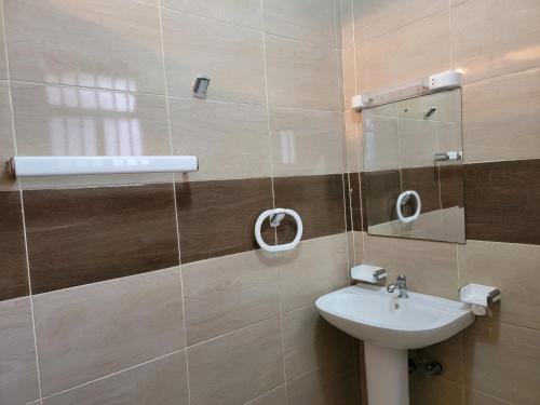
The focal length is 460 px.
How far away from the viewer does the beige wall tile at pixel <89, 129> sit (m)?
1.41 m
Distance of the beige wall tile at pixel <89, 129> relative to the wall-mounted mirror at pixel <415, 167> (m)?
1.24 m
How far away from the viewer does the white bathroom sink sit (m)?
1.87 m
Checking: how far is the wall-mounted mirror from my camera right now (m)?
1.88 m
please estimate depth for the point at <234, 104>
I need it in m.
1.71 m
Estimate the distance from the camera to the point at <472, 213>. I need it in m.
1.70 m
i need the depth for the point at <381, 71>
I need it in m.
1.93 m
